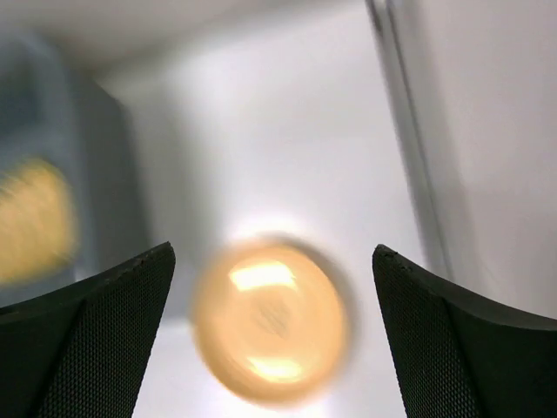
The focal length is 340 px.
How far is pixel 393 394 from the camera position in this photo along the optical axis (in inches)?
15.44

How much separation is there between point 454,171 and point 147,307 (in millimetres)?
353

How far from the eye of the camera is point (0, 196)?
52.7 cm

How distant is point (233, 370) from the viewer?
44.5cm

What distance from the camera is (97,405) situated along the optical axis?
0.089 meters

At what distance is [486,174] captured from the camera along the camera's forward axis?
0.365 m

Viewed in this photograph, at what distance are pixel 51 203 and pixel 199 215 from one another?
0.736 ft

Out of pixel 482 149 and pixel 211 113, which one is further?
pixel 211 113

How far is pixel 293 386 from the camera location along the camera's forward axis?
41.7 cm

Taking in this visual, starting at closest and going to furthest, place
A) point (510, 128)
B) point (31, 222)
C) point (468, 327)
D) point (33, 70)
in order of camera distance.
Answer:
point (468, 327) < point (510, 128) < point (33, 70) < point (31, 222)

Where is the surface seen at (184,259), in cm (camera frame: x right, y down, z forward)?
(-14.2, 7.5, 47.8)

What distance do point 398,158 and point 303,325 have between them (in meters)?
0.232

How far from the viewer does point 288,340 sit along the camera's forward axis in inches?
16.86

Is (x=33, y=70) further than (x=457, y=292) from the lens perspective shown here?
Yes

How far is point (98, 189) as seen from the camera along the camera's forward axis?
1.307 ft

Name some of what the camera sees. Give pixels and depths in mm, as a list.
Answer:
- tray (104,174): 415 mm

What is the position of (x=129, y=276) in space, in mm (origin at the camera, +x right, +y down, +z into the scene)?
(-49, 22, 106)

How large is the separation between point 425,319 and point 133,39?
1.728 feet
